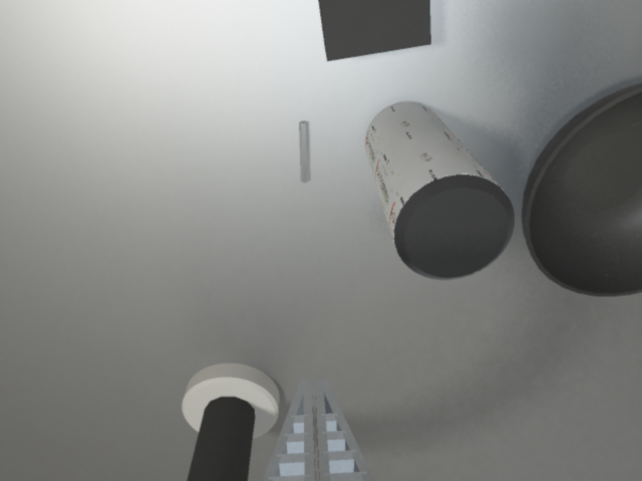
Estimate the camera's range to the spot at pixel <381, 276>.
Answer:
about 14.6 in
How much further away from here is the bowl seen at <590, 199> than the spot at pixel <323, 58>?
Answer:
about 1.9 in
I want to know how far the can seen at <435, 194> is from the camera.
Answer:
about 7.3 in
